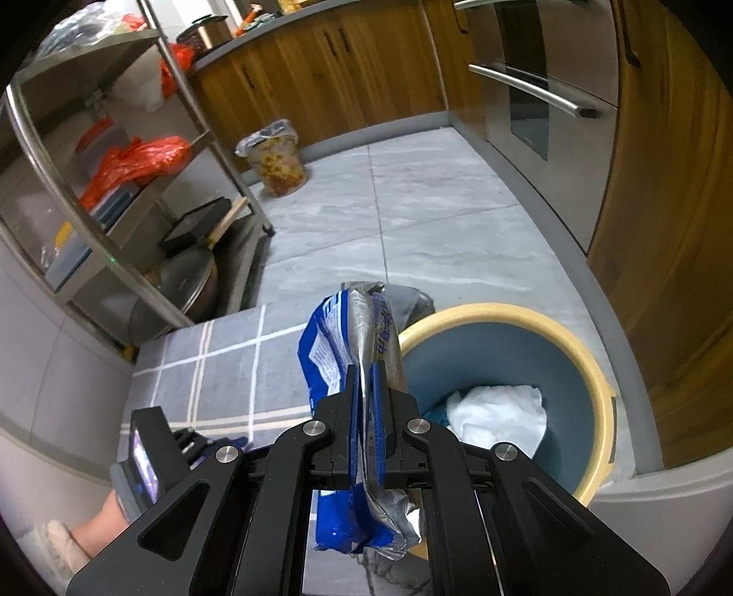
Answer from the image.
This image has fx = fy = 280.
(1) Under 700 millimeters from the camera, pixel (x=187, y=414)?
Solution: Yes.
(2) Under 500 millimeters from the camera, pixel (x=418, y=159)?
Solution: No.
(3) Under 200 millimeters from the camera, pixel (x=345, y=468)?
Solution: Yes.
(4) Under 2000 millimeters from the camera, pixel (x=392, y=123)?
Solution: Yes.
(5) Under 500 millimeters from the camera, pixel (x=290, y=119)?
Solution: No.
